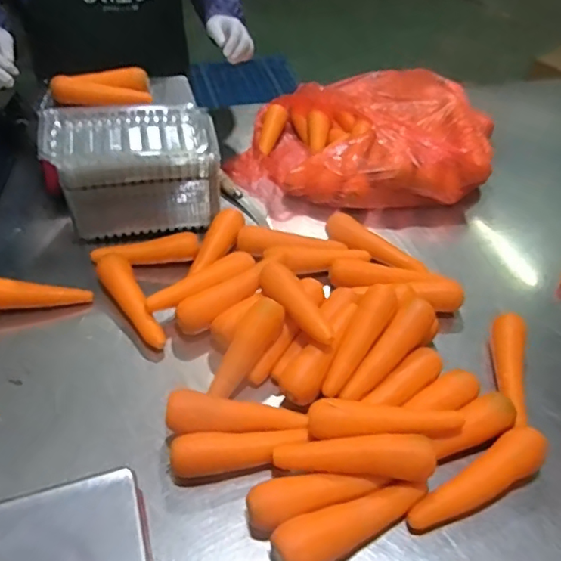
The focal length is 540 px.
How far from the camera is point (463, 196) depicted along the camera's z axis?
1.026 meters

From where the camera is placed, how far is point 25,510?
0.480 meters

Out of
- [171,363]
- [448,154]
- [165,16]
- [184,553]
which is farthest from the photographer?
[165,16]

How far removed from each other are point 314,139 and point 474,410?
2.107 feet

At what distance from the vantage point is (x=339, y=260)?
84.1 cm

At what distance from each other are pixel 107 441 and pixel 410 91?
0.881 meters

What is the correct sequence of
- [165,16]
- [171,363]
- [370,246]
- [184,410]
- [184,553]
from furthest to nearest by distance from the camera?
[165,16] → [370,246] → [171,363] → [184,410] → [184,553]

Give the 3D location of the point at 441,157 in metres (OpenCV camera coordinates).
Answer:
(0.293, -0.223, 0.990)

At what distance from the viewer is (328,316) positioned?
0.752m

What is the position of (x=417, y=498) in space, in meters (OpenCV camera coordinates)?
(0.148, 0.235, 0.589)

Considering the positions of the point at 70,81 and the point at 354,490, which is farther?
the point at 70,81

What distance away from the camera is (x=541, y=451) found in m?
0.620

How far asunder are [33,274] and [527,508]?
0.772 meters

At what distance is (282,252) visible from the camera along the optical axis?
84.7 cm

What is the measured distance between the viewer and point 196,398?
2.123 feet

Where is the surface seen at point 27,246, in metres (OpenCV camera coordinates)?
(-0.420, -0.056, 0.903)

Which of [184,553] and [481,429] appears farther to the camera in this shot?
[481,429]

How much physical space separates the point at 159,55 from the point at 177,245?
615 millimetres

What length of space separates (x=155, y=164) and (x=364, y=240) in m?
0.355

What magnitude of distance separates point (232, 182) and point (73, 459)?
58.9cm

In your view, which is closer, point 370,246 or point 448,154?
point 370,246

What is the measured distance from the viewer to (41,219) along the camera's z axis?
3.211 feet

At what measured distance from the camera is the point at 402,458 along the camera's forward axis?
0.584 metres
